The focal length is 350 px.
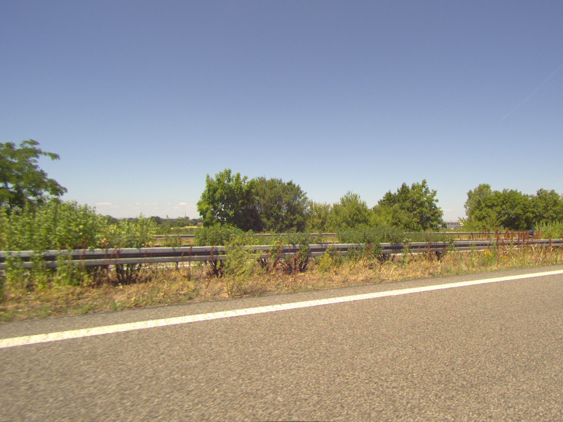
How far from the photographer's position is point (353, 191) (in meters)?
41.1

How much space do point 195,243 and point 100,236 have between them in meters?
2.06

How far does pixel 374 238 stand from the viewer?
9848 mm

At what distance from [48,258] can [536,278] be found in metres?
10.6

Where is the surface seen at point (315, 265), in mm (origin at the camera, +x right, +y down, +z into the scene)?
(923, 1404, 9210)

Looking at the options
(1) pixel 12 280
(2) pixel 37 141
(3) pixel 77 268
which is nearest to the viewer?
(1) pixel 12 280

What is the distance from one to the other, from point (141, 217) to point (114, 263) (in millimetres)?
1142

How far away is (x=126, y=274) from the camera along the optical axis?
7.01m

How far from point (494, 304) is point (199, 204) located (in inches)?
1086

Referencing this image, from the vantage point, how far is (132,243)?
7.00 metres

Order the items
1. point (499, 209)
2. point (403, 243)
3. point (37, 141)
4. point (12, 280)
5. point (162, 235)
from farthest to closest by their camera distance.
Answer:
point (499, 209) → point (37, 141) → point (403, 243) → point (162, 235) → point (12, 280)

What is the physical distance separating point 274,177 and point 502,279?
1201 inches

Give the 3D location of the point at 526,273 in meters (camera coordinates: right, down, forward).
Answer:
(6.59, 1.60, 9.02)

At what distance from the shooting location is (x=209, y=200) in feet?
105

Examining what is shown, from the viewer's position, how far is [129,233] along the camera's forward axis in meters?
7.19

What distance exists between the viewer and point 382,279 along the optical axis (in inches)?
315

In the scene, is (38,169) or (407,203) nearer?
(38,169)

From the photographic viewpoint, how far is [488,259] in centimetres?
1062

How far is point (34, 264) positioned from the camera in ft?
19.3

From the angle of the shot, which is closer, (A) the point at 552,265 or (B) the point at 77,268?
(B) the point at 77,268

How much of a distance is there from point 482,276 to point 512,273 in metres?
1.38

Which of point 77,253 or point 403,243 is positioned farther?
point 403,243

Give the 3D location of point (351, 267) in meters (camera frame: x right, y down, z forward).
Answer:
(1.64, 1.28, 8.01)
